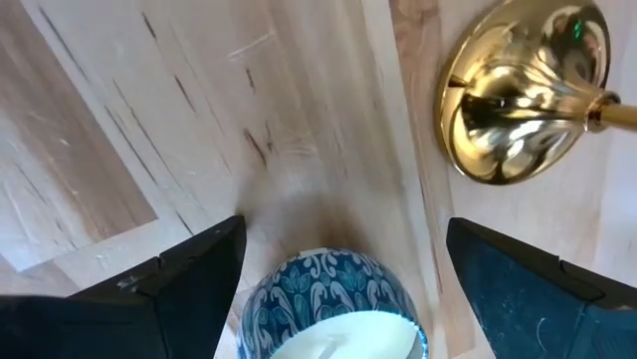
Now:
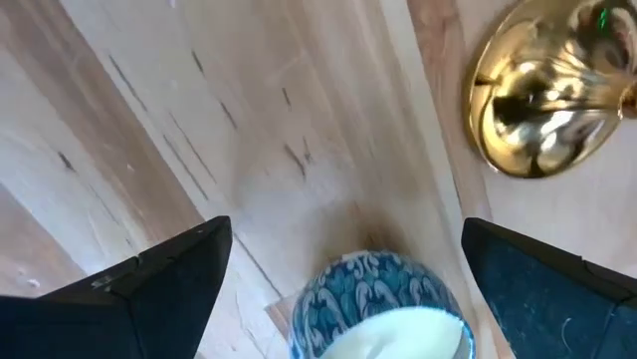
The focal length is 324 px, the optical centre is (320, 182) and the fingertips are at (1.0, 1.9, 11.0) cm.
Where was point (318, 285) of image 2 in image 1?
[272, 283]
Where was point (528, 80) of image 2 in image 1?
[500, 84]
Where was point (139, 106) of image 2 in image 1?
[77, 71]
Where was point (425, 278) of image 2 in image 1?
[383, 281]
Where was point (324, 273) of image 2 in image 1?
[279, 271]
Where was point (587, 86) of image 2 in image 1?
[557, 96]
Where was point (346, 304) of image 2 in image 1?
[299, 305]
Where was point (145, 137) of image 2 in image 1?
[83, 106]
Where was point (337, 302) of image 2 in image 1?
[290, 302]
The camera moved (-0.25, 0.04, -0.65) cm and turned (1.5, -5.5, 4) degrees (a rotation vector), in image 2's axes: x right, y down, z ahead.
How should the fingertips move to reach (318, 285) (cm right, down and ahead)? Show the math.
Match in image 1: (272, 283)
Lens distortion: small
With the camera's turn undone = (272, 283) rotated by (-1.5, 5.5, -4) degrees = (311, 294)
Disparity in y = 294 - 285 = 9 px, too small to triangulate
Depth ~ 10.7 cm
Right of the camera = (x - centre x) * depth / focal length = (318 - 320) * 10.7 / 324 = -0.1 cm
Down from the camera = (y - centre y) * depth / focal length = (285 - 182) * 10.7 / 324 = 3.4 cm
From the fingertips = (right, down, depth) - fingertips = (-0.1, 3.4, 10.7) - (1.0, 1.9, 11.0) = (-1.1, 1.5, -0.3) cm
Between the fingers? maybe
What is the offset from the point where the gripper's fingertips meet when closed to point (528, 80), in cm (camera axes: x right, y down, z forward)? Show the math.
Match in image 1: (500, 84)
Lens distortion: small
With the camera's turn undone = (500, 84) rotated by (-1.5, 5.5, -4) degrees = (534, 74)
Disparity in x = 534 - 528 = 6 px, too small to triangulate
Depth ~ 10.3 cm
Right of the camera = (x - centre x) * depth / focal length = (528 - 320) * 10.3 / 324 = 6.6 cm
Down from the camera = (y - centre y) * depth / focal length = (80 - 182) * 10.3 / 324 = -3.2 cm
From the fingertips = (right, down, depth) - fingertips = (6.6, -3.2, 10.3) - (1.0, 1.9, 11.0) = (5.6, -5.1, -0.7) cm
Between the fingers? no
